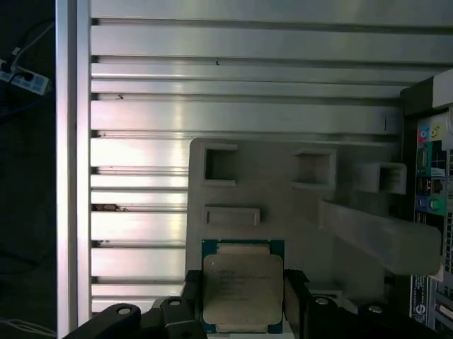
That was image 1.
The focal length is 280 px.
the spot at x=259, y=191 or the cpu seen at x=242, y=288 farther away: The spot at x=259, y=191
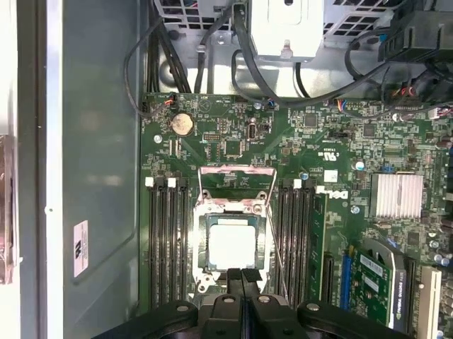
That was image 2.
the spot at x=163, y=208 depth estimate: 27.4 centimetres
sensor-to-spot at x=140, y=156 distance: 27.3 centimetres
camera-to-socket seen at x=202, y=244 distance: 27.6 centimetres
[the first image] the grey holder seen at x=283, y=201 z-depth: 29.8 centimetres
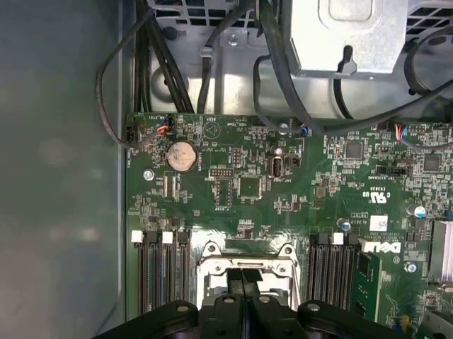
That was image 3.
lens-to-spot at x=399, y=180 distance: 20.5 centimetres
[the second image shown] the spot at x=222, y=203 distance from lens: 27.1 centimetres
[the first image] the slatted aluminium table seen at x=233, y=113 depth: 30.1 centimetres
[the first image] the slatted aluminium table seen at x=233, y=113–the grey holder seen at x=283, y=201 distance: 10.7 centimetres
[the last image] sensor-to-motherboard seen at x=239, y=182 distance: 20.4 centimetres
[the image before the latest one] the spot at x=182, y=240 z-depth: 27.5 centimetres
